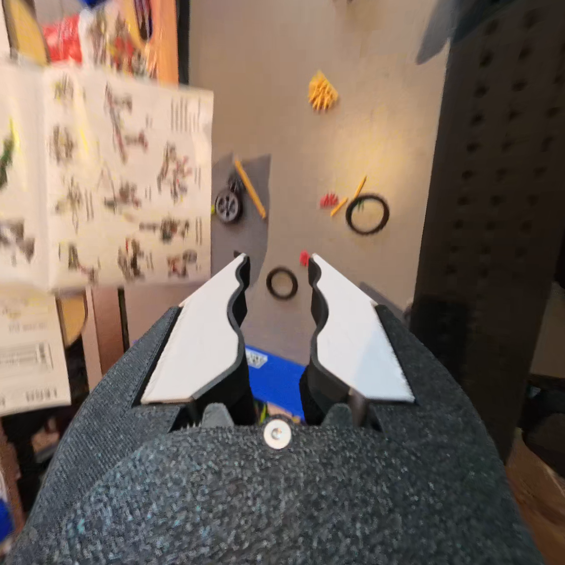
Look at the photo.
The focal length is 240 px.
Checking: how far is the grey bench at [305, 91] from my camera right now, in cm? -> 27.1 centimeters
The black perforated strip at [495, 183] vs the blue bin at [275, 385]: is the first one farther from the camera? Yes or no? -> no
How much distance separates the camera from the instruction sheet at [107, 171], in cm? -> 20.3 centimeters
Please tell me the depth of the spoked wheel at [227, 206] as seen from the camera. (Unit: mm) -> 333 millimeters
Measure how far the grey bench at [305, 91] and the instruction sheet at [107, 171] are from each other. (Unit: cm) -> 22.5 centimeters
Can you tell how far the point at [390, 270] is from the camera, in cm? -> 26.6 centimeters
